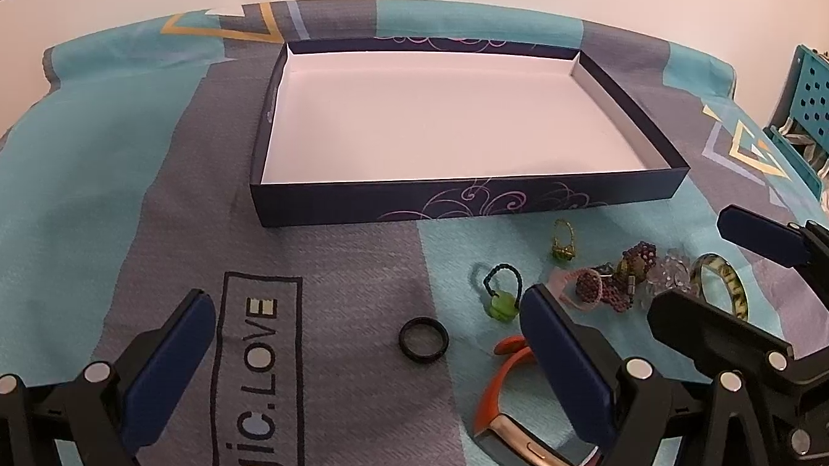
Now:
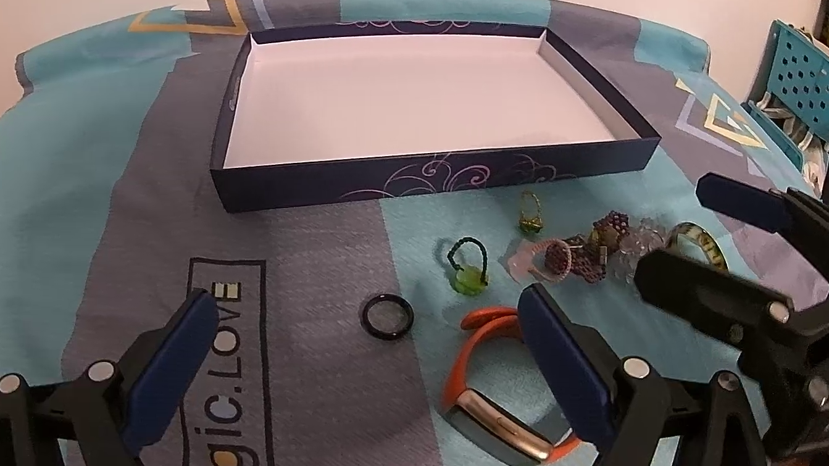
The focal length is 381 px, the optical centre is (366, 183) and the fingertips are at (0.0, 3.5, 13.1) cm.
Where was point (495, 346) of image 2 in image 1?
[526, 373]
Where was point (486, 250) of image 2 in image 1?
[521, 277]
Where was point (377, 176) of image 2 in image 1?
[417, 198]
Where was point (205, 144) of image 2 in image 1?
[241, 155]
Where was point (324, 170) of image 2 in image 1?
[365, 190]
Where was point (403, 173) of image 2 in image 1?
[443, 197]
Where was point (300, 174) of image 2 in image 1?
[341, 193]
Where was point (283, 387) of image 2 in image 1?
[317, 406]
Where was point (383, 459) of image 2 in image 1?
out of view
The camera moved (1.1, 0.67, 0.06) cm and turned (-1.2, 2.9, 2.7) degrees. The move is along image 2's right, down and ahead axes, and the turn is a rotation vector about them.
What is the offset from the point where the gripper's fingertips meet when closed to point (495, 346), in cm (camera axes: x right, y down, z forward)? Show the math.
In image 1: (526, 373)
Lens distortion: too large to triangulate
Estimated depth: about 14.8 cm
Right of the camera: about 5.6 cm
Down from the camera: about 7.1 cm
From the fingertips = (right, down, depth) - fingertips = (5.6, 7.1, 14.8) - (0.0, 3.5, 13.1) = (5.6, 3.6, 1.7) cm
Would the fingertips close on that exact spot? no
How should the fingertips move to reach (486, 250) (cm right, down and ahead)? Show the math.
In image 1: (521, 277)
Lens distortion: too large to triangulate
Estimated depth: about 17.1 cm
Right of the camera: about 5.6 cm
Down from the camera: about 3.2 cm
From the fingertips = (right, down, depth) - fingertips = (5.6, 3.2, 17.1) - (0.0, 3.5, 13.1) = (5.6, -0.3, 4.0) cm
Would the fingertips close on that exact spot? no
